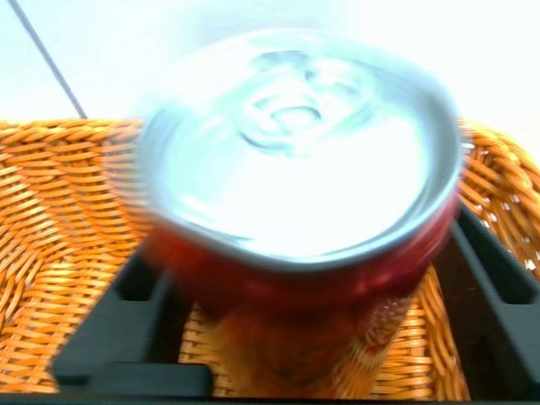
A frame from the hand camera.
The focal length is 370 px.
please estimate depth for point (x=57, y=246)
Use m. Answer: 0.230
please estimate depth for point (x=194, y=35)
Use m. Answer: 0.176
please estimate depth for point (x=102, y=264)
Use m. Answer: 0.229
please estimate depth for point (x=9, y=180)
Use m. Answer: 0.203
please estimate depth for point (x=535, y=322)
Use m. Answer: 0.074
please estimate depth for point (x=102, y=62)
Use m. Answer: 0.188
